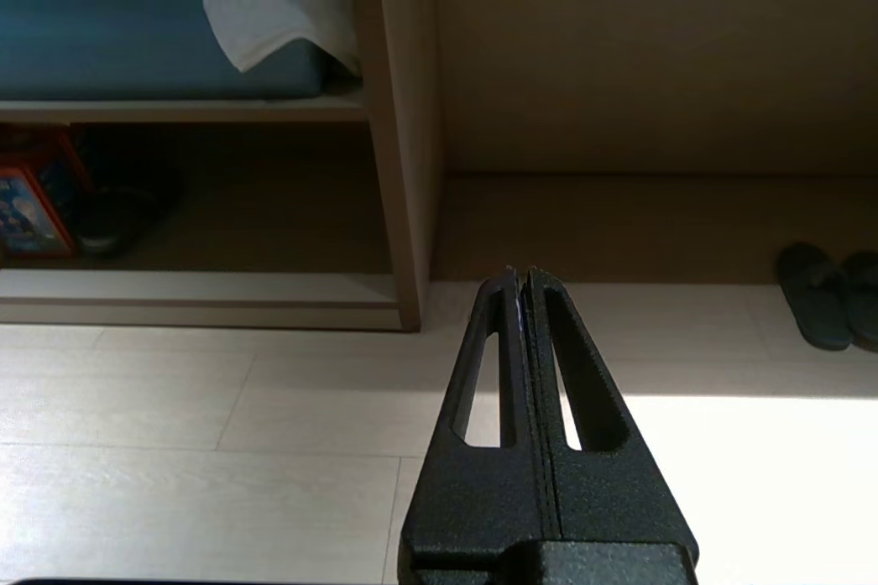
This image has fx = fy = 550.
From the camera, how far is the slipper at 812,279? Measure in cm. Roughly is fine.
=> 103 cm
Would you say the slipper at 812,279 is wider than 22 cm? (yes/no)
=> no
